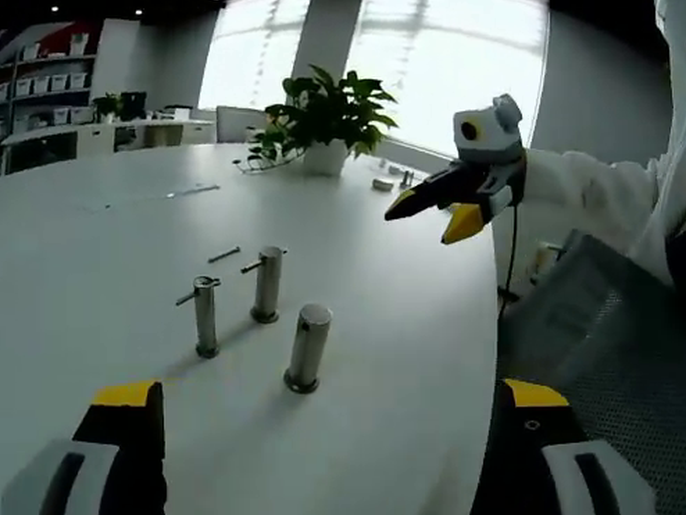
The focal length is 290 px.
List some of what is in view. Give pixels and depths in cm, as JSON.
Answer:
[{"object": "bare pin", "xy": [306, 349], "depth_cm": 17.7}, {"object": "potted plant", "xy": [327, 128], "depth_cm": 79.8}]

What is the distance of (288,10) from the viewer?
97.61 inches

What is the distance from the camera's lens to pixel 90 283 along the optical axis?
0.21 metres

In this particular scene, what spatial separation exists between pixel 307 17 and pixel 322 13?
18.8cm

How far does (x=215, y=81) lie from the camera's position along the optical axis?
322.4 centimetres

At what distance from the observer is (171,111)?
9.480 ft

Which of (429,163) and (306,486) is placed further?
(429,163)

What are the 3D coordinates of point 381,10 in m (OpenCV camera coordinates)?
(0.411, -2.343, 2.037)

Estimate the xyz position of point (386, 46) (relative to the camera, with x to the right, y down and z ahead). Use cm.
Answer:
(43.2, -191.7, 215.1)

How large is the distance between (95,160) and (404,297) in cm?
94.9

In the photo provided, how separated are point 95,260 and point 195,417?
9.29 inches

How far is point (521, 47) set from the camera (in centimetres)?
163.2

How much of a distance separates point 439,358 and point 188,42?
17.495 ft

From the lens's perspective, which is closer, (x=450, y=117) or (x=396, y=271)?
(x=396, y=271)

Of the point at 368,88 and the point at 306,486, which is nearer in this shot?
the point at 306,486

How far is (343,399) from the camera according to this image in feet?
0.64

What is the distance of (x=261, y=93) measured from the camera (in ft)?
9.66

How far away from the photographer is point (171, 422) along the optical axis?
137 millimetres
